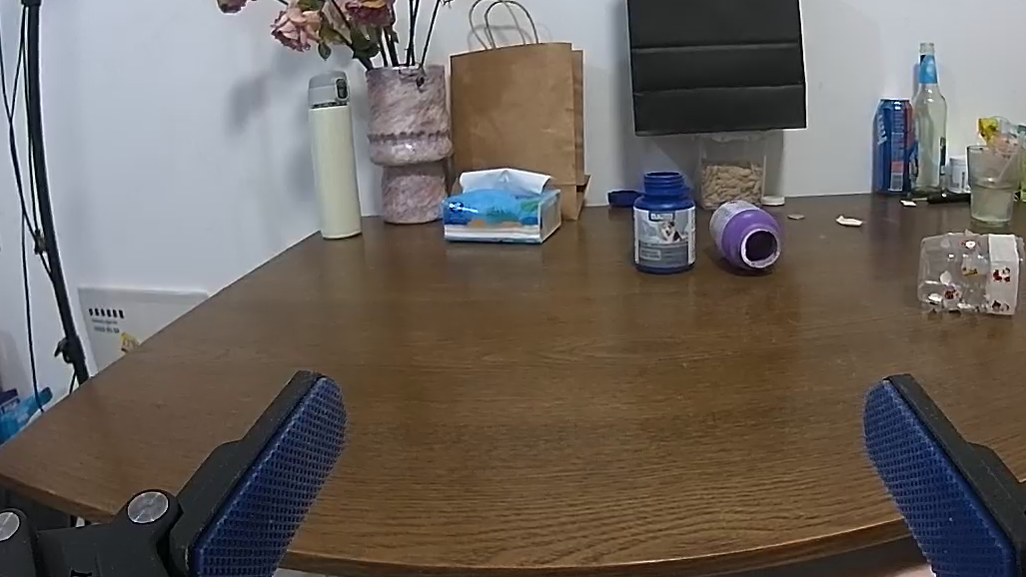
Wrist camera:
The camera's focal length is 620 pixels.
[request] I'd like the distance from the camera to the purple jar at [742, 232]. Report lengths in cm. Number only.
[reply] 58.4
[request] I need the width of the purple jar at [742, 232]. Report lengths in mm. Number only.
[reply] 67
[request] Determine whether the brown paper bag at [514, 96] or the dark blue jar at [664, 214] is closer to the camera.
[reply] dark blue jar
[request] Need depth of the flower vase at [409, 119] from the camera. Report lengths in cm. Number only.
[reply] 85.1
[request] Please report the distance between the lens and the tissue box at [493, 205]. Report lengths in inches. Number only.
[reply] 29.6
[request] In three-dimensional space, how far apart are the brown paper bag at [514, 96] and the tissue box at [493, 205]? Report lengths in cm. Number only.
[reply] 21.8
